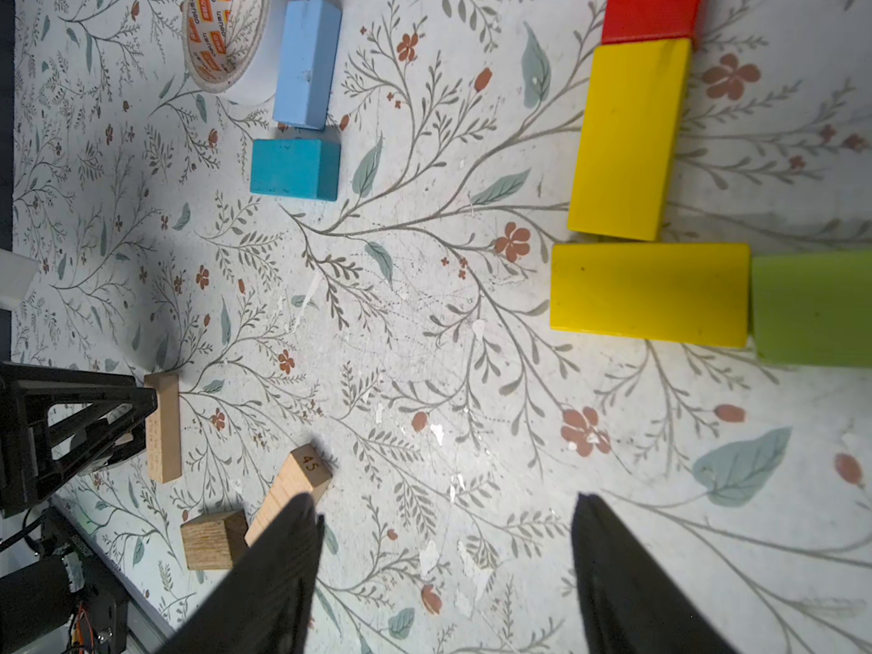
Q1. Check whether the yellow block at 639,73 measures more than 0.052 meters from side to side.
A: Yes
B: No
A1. B

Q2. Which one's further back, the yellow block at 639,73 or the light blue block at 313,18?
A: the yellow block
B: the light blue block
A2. B

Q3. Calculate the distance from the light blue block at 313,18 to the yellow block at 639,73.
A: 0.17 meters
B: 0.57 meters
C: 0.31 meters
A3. A

